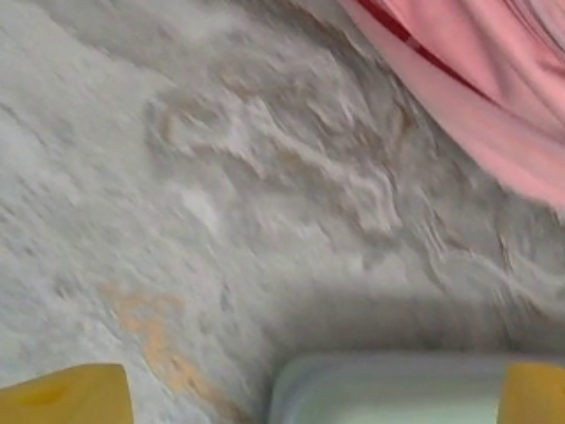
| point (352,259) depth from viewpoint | 257 mm. |
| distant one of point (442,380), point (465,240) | Point (465,240). |
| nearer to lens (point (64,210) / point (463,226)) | Point (64,210). |
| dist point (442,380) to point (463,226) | 74 mm. |
